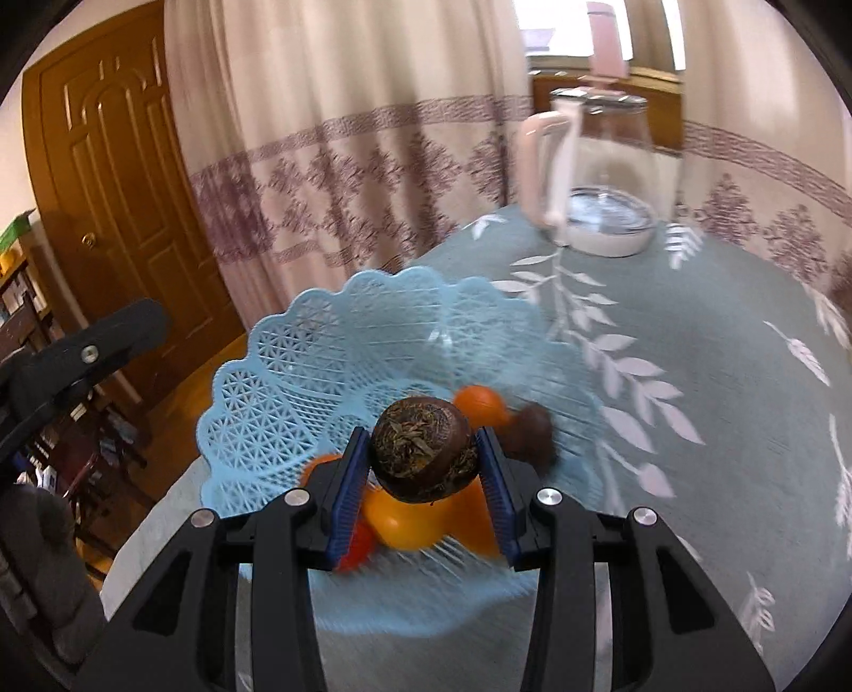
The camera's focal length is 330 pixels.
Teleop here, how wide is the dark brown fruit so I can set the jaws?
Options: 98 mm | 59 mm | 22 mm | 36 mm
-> 36 mm
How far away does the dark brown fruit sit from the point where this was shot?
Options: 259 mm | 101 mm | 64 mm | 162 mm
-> 101 mm
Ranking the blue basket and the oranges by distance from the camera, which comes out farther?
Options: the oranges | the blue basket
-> the blue basket
